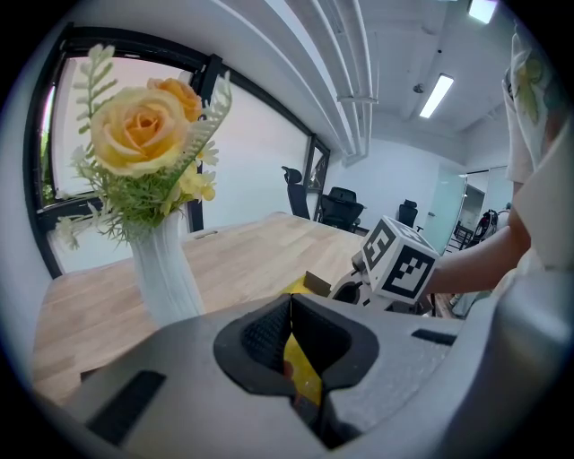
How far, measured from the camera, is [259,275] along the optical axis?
40.2cm

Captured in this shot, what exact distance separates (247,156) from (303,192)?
0.693 metres

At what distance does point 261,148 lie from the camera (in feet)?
3.995

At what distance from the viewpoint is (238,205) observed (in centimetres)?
120.0

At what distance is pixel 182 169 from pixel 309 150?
2.373 m

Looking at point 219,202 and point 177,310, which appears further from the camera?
point 219,202

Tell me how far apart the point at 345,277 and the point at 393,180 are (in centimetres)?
398.3

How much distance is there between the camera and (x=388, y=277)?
11.5 cm

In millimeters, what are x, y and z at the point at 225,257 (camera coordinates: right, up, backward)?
(-224, -106, -454)

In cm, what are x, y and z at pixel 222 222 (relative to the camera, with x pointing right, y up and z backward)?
(-56.1, 4.8, -109.6)

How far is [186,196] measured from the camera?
0.113 m

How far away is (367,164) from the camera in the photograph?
3.114 metres

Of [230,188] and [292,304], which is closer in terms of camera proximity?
[292,304]

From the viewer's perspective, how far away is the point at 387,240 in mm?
129

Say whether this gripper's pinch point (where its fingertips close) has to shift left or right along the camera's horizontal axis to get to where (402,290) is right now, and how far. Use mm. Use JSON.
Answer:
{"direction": "right", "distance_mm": 114}

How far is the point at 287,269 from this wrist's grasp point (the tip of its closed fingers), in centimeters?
35.4

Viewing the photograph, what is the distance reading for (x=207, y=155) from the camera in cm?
10.0

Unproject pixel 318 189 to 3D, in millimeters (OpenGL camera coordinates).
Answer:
(692, 881, -2971)

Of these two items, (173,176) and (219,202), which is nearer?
(173,176)

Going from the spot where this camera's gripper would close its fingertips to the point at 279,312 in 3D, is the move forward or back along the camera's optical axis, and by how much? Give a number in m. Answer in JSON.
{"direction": "back", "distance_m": 0.026}

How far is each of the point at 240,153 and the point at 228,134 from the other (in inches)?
7.66

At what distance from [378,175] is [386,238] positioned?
3950 mm

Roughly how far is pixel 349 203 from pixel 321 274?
130.5 centimetres

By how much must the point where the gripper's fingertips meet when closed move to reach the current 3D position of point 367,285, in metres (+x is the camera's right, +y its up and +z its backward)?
(0.105, -0.029, -0.059)

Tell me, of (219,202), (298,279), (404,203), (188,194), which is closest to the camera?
(188,194)

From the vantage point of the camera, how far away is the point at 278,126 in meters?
1.304

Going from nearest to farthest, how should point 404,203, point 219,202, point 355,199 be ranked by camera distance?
point 219,202 → point 355,199 → point 404,203
